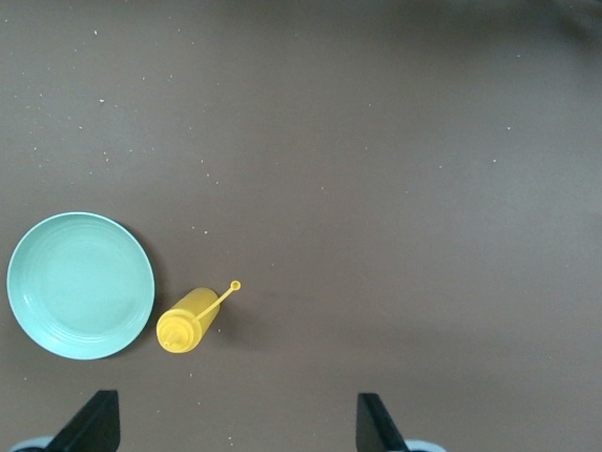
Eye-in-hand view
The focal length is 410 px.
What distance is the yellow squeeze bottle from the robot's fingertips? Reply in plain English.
It measures 25.5 centimetres.
